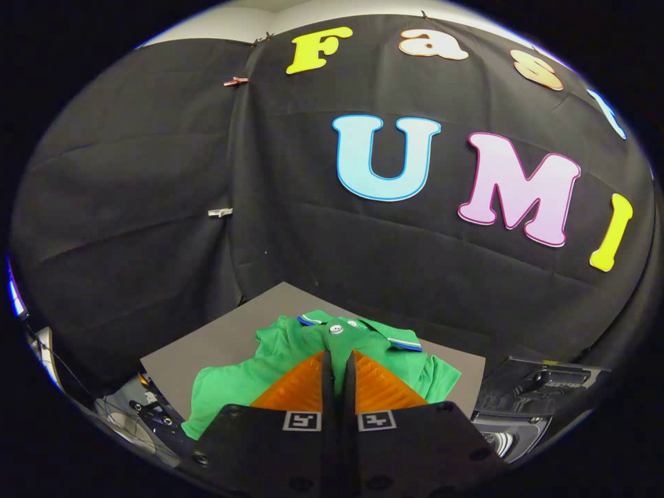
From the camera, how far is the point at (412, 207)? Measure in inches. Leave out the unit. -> 24.8
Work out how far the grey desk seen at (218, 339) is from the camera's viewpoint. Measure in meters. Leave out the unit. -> 0.281
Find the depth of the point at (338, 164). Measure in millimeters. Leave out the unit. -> 672
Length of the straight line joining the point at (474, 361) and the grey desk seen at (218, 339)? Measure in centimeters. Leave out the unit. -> 38.1
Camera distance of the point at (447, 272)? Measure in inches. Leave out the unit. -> 25.9
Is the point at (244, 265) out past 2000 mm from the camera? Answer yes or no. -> no
